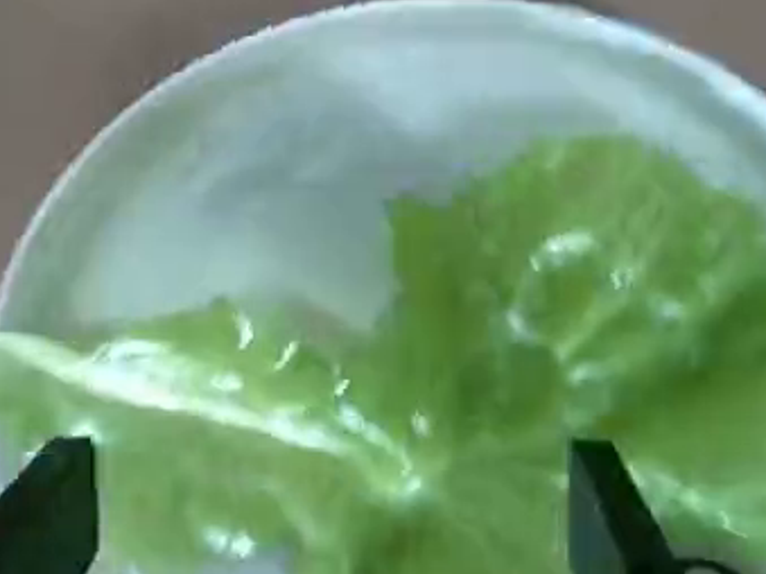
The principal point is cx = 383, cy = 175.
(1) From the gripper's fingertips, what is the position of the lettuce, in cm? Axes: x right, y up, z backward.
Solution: [4.3, 0.9, -1.3]
